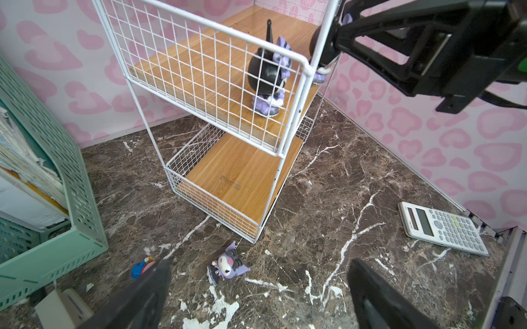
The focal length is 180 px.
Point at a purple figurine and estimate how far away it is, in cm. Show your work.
Pixel: (226, 267)
Opposite edges: (207, 273), (238, 257)
Size in the image = √((238 - 207)² + (273 - 257)²) = 35 px
True size ≈ 5.4 cm
Distance = focal length · true size / size in the image = 180 · 5.4 / 35 = 27.8 cm
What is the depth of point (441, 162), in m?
0.539
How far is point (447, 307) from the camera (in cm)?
33.4
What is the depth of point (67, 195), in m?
0.268
